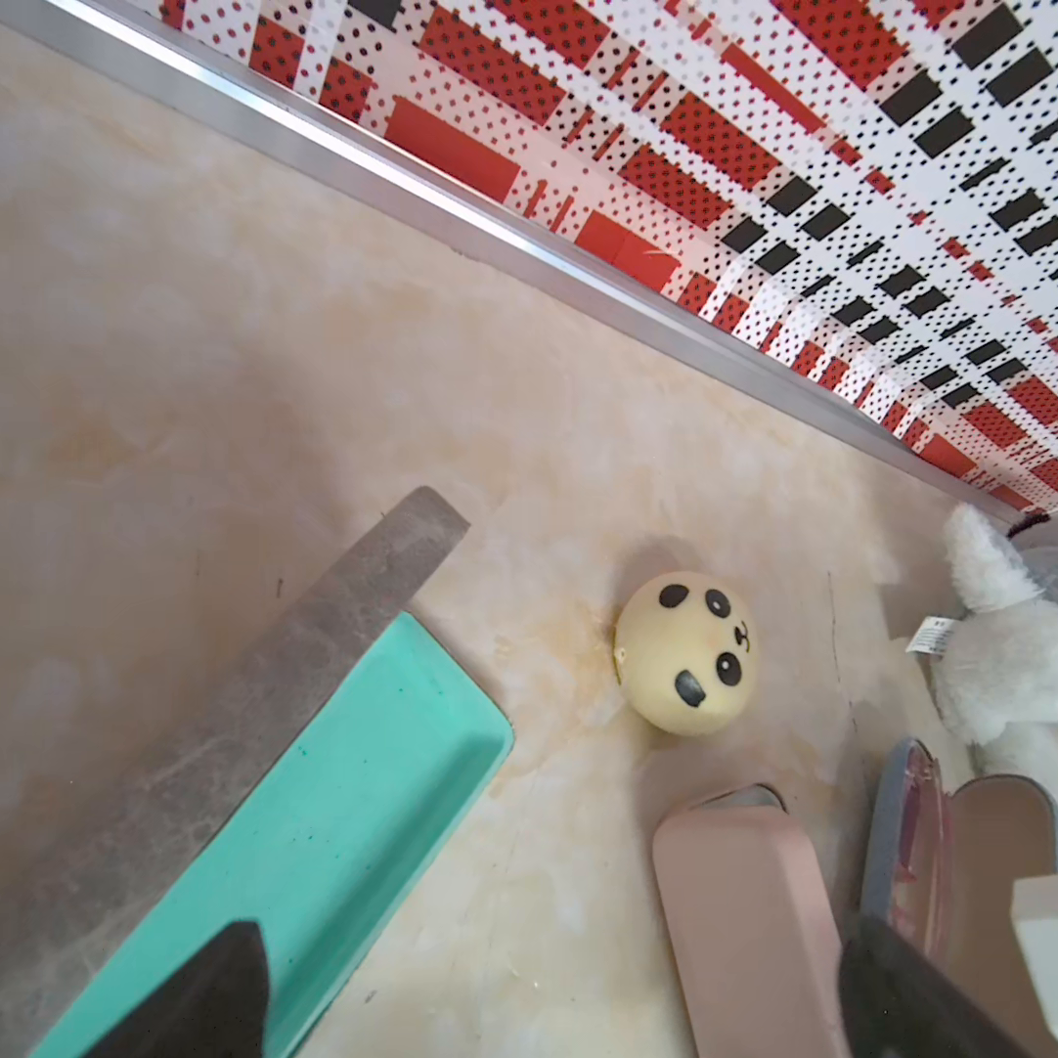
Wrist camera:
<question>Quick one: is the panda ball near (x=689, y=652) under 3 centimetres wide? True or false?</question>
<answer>False</answer>
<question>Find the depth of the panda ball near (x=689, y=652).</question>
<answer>27.0 centimetres</answer>
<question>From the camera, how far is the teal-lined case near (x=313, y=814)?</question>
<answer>20.9 centimetres</answer>
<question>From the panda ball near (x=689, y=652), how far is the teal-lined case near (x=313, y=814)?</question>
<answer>15.2 centimetres</answer>
